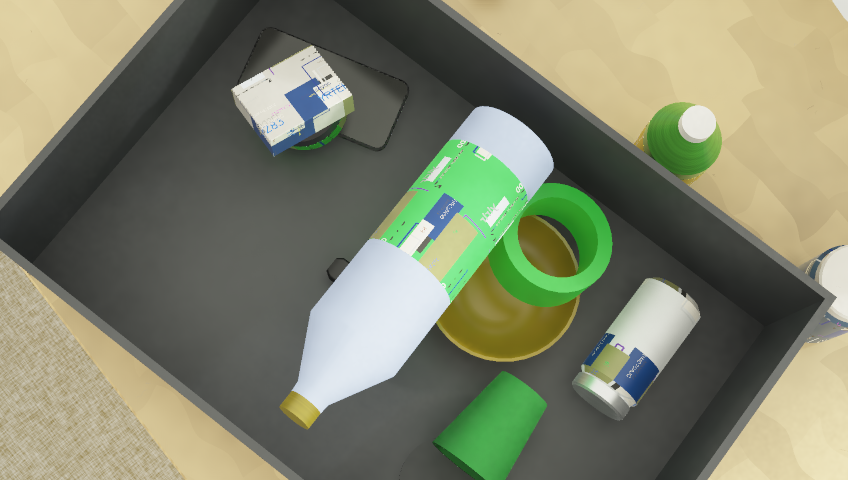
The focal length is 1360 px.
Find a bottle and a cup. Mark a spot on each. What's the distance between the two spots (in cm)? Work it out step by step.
Bottle: pixel (418, 260), depth ≈ 111.2 cm
Cup: pixel (492, 429), depth ≈ 120.1 cm
Gap across the image ≈ 16.4 cm
Depth gap = 120.1 - 111.2 = 8.9 cm
Straight-line distance = sqrt(gap across the image^2 + depth gap^2) = sqrt(16.4^2 + 8.9^2) = 18.7 cm
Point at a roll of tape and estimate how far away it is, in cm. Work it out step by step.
Position in the image: (584, 234)
Edge pixels: (518, 299), (593, 201)
Apparent size = sqrt((593 - 518)^2 + (299 - 201)^2) = 123 px
Real size ≈ 11.2 cm
Depth = focal length * real size / apparent size = 1360 * 11.2 / 123 = 123.8 cm
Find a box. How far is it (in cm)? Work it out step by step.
Position in the image: (293, 100)
Edge pixels: (250, 124), (336, 75)
Apparent size = sqrt((336 - 250)^2 + (124 - 75)^2) = 99 px
Real size ≈ 9.0 cm
Depth = focal length * real size / apparent size = 1360 * 9.0 / 99 = 123.6 cm
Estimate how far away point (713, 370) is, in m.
1.298
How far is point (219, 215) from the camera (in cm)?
130.0
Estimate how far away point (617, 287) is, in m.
1.309
